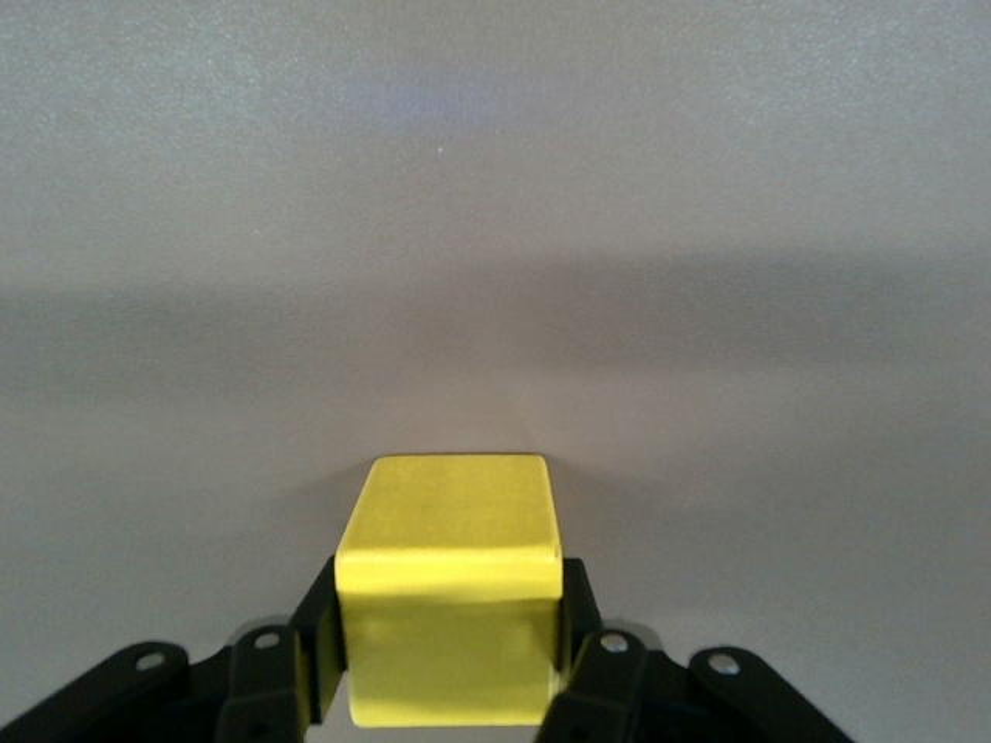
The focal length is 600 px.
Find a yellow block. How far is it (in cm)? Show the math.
Pixel: (449, 553)
Edges: (338, 590), (561, 590)
Apparent size = 561 - 338 = 223 px
Actual size ≈ 4.9 cm
Depth = focal length * actual size / apparent size = 600 * 4.9 / 223 = 13.2 cm
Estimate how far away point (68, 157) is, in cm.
15.0
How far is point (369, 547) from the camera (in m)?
0.134
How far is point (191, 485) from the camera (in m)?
0.178
